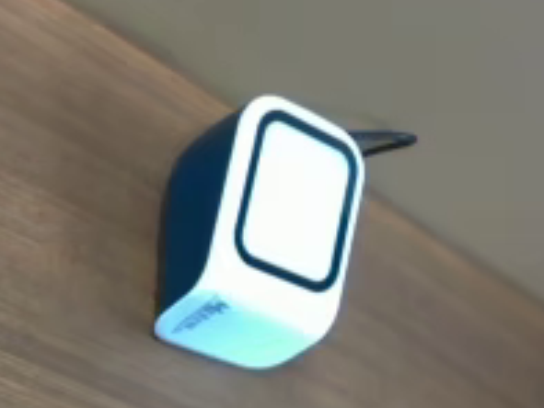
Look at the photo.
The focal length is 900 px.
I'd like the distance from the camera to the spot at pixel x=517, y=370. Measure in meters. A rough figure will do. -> Maybe 0.71 m.
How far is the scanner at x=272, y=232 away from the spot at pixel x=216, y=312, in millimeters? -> Straight line: 49 mm.
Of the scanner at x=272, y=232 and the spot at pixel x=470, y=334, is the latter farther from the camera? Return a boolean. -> true
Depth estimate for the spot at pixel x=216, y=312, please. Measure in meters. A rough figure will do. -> 0.46 m or so.
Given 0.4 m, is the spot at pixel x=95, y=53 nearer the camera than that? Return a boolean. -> false
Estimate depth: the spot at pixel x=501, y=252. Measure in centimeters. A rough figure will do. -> The depth is 73 cm.
